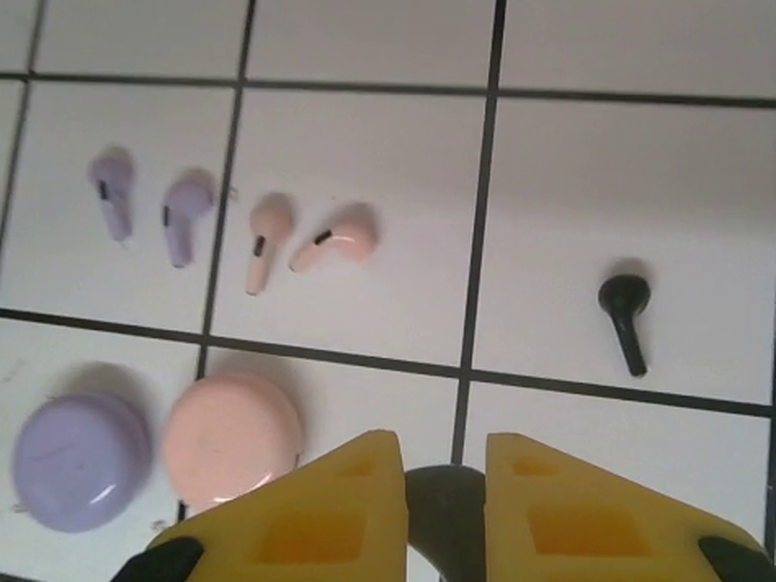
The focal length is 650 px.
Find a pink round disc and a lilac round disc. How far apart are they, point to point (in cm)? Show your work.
Pink round disc: at (232, 438), depth ≈ 21.6 cm
Lilac round disc: at (80, 458), depth ≈ 22.7 cm
Offset in the image plane ≈ 5.8 cm
Depth offset = 22.7 − 21.6 = 1.1 cm
Distance = √(offset in the image plane² + depth offset²) = √(5.8² + 1.1²) = 5.9 cm
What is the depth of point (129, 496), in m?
0.234
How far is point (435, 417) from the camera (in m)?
0.223
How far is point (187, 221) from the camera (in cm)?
24.6
